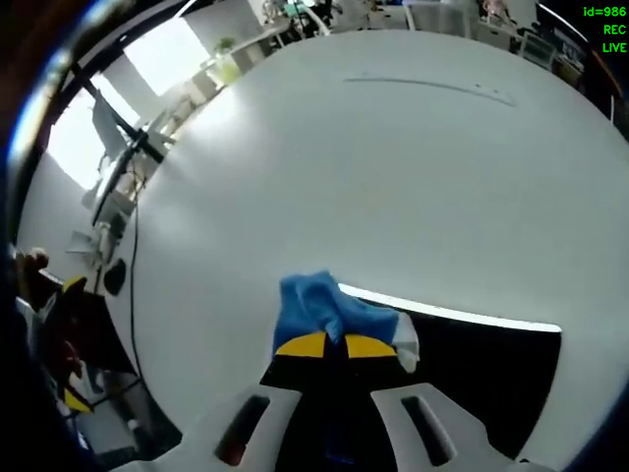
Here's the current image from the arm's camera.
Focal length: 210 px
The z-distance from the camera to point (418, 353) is 0.110 m.
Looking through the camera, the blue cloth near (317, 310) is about 0.115 m away.
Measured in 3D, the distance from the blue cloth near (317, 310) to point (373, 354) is 0.043 m.
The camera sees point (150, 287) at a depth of 0.225 m.
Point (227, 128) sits 0.328 m from the camera.
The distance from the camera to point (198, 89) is 2.841 m.
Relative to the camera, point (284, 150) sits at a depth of 0.237 m.
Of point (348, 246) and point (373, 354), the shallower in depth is point (373, 354).
